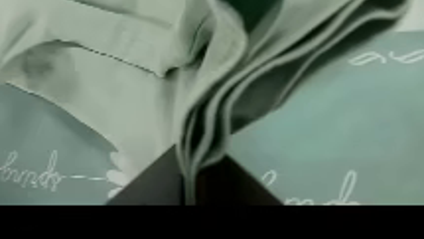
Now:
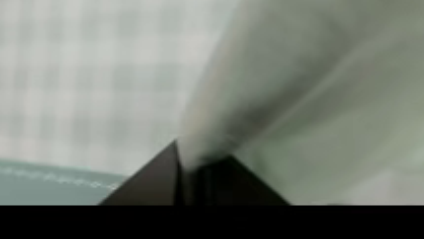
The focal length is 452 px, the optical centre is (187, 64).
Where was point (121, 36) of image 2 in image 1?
out of view
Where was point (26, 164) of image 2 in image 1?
out of view
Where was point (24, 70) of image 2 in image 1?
out of view
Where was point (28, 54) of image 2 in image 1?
out of view
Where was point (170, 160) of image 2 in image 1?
on the gripper
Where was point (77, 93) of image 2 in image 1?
out of view
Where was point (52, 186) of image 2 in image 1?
out of view
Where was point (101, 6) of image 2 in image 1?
out of view
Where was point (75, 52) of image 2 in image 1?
out of view
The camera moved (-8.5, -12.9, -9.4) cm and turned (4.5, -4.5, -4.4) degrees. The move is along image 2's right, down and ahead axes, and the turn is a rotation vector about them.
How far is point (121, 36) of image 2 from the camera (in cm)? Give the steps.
In image 1: out of view, so can't triangulate
Estimated depth: about 67.3 cm
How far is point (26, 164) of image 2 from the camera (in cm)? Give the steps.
In image 1: out of view, so can't triangulate
Estimated depth: about 77.3 cm
